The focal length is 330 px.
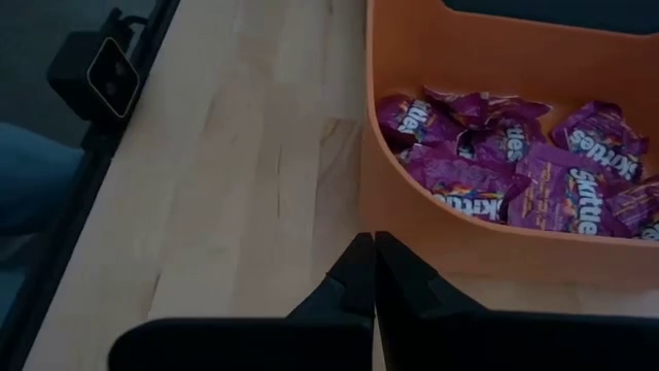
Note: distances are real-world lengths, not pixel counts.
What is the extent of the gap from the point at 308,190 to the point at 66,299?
161 millimetres

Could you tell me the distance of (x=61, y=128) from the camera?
1.137 metres

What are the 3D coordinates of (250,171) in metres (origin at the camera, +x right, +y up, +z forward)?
(-0.059, 0.011, 0.246)

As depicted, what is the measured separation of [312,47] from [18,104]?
139.6cm

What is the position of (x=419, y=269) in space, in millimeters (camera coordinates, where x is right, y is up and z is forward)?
(20, -19, 76)

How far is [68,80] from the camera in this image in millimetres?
206

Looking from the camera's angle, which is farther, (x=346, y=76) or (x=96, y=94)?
(x=346, y=76)

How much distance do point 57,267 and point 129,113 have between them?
0.384 ft

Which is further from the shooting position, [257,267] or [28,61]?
[28,61]

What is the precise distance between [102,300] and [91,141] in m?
0.118

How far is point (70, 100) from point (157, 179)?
0.074m

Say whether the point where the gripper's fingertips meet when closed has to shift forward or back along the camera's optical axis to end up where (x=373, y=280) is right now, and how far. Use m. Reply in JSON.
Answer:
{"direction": "back", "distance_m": 0.037}

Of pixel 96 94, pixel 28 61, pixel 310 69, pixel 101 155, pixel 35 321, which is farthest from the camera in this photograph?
pixel 28 61

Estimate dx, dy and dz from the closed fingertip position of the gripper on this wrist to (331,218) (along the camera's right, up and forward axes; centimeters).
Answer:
(-1.1, -0.4, 12.6)

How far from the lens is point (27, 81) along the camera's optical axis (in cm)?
122.3

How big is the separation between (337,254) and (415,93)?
0.154 meters

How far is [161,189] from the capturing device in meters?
0.233

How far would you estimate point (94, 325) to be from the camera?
0.191m

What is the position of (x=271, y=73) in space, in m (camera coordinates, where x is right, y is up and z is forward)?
(-0.053, 0.099, 0.293)

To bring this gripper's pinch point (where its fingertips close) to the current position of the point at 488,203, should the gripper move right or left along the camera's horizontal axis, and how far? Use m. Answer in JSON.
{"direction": "right", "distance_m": 0.094}

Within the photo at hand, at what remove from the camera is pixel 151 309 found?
7.77 inches

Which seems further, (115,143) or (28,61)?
(28,61)

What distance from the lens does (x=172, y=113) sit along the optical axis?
0.864ft

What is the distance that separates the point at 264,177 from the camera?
0.803 ft

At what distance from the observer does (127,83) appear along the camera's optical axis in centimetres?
24.5

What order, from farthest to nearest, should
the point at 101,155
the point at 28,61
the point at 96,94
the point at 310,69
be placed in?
the point at 28,61 → the point at 310,69 → the point at 101,155 → the point at 96,94

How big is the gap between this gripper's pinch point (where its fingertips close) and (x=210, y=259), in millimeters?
140
